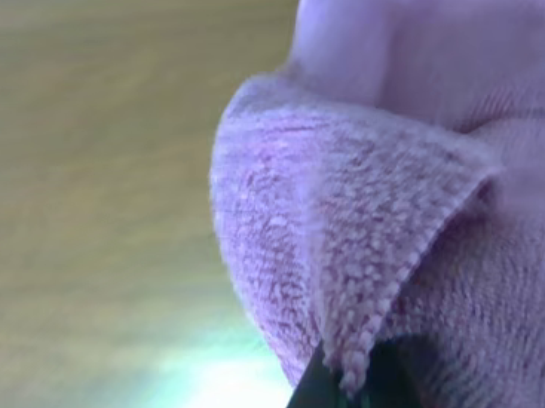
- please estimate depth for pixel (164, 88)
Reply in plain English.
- Pixel (164, 88) is at a depth of 0.276m.
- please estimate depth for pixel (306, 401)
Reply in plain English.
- Pixel (306, 401) is at a depth of 0.070m.
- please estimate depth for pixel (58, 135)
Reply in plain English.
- Pixel (58, 135) is at a depth of 0.297m.
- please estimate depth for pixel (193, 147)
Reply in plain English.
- Pixel (193, 147) is at a depth of 0.270m.
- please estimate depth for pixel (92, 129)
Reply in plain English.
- Pixel (92, 129) is at a depth of 0.290m.
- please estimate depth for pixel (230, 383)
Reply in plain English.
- Pixel (230, 383) is at a depth of 0.262m.
